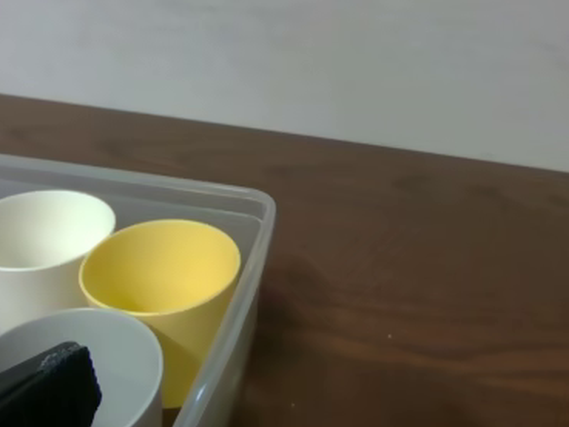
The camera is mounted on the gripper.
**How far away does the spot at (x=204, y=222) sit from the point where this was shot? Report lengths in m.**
0.298 m

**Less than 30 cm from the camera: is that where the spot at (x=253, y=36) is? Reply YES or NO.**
NO

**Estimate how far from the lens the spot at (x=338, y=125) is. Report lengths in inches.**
23.3 in

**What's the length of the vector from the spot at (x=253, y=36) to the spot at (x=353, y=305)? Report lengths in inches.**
13.6 in

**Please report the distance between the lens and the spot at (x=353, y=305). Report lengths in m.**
0.364 m

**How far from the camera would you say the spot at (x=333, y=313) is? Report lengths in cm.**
35.6 cm

